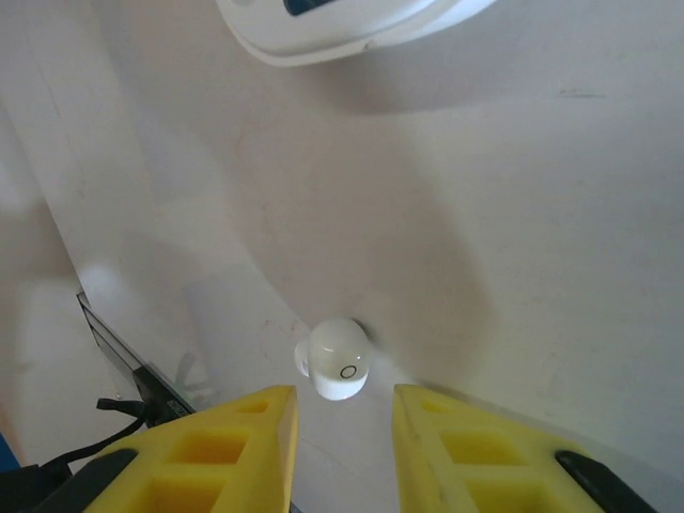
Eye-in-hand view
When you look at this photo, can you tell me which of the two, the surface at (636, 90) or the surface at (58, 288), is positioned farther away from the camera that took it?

the surface at (58, 288)

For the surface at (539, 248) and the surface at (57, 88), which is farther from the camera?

the surface at (57, 88)

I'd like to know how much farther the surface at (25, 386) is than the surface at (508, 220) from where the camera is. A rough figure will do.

0.41 m

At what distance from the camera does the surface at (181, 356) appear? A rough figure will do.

0.25 m

